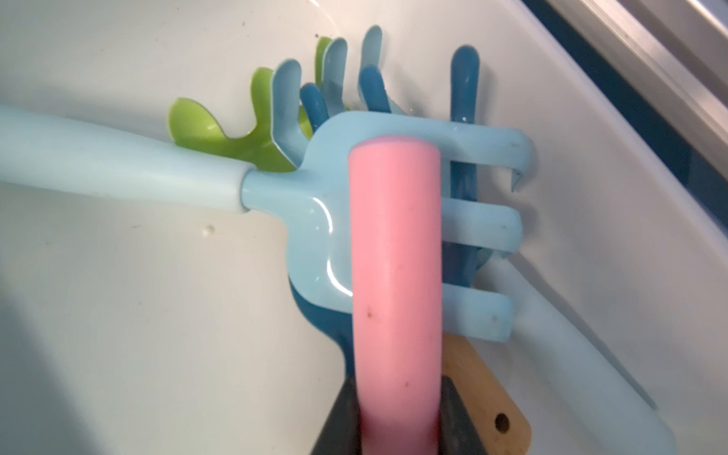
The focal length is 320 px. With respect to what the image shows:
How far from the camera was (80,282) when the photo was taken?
0.11 metres

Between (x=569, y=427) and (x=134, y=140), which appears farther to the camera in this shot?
(x=569, y=427)

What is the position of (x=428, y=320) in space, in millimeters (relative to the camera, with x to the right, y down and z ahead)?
(15, 20, 73)

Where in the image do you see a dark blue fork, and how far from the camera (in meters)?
[464, 97], 0.106 meters

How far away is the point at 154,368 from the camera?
110mm

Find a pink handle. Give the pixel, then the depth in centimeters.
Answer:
(395,269), 7.1 centimeters

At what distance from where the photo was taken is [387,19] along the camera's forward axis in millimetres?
133

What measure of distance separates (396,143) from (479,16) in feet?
0.28

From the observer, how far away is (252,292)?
0.12 meters

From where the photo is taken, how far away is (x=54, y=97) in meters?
0.11

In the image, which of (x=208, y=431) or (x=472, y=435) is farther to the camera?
(x=208, y=431)

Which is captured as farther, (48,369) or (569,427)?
(569,427)

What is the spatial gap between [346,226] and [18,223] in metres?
0.11

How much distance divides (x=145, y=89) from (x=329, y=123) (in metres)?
0.08

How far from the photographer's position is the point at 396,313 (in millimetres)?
72

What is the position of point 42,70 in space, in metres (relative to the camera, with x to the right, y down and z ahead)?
(-0.106, -0.048, 0.111)

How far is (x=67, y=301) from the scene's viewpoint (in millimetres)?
109

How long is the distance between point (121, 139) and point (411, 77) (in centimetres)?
10.8

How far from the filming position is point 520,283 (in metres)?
0.12
